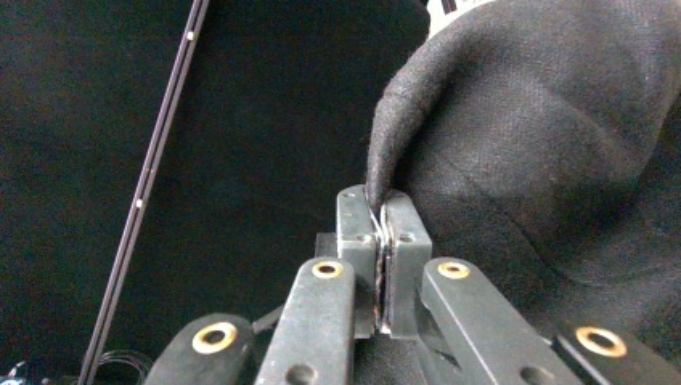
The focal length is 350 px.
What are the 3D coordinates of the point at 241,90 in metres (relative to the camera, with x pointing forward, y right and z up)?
(1.172, -0.330, 0.342)

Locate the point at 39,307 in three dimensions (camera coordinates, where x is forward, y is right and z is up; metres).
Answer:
(1.069, -0.926, -0.355)

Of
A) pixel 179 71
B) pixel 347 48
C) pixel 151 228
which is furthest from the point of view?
pixel 347 48

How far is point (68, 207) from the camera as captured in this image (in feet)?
3.391

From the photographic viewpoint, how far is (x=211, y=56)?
3.639ft

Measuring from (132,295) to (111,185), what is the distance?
39.3cm

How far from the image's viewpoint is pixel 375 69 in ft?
4.427

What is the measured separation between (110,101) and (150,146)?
16.3cm

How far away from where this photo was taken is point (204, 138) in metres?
1.159

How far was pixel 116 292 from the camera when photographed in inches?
43.68

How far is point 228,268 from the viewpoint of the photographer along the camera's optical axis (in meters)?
1.301

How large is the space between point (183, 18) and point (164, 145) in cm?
38.9

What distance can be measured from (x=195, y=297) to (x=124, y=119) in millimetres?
660

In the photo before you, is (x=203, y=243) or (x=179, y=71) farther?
(x=203, y=243)

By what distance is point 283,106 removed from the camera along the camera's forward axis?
124.1 centimetres

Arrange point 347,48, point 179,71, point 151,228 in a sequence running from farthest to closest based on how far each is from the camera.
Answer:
point 347,48 > point 151,228 > point 179,71

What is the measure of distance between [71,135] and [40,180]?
0.508ft

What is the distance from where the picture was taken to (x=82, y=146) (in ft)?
3.323

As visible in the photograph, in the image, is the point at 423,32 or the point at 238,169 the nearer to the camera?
the point at 238,169

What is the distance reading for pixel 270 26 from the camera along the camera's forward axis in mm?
1162

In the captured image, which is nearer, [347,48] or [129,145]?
[129,145]

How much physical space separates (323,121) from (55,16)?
0.823 m

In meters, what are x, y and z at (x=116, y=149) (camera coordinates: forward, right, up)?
(1.049, -0.675, 0.128)
